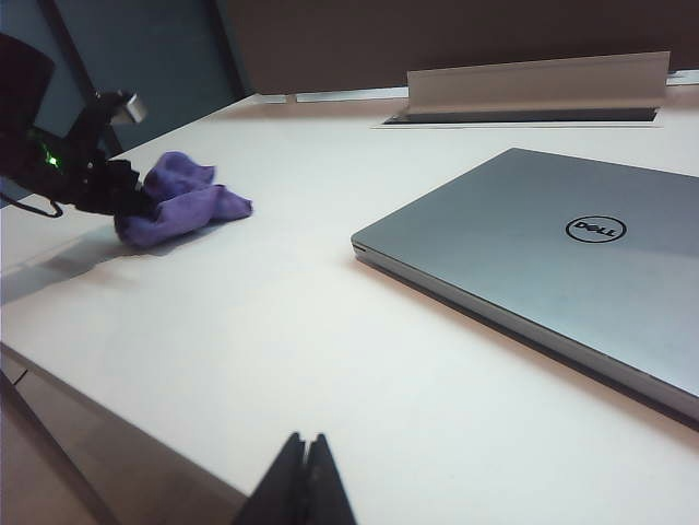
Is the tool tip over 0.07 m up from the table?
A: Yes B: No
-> A
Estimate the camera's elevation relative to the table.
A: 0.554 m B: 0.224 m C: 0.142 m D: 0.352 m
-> B
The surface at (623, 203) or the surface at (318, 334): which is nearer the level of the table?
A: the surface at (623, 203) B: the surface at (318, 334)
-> B
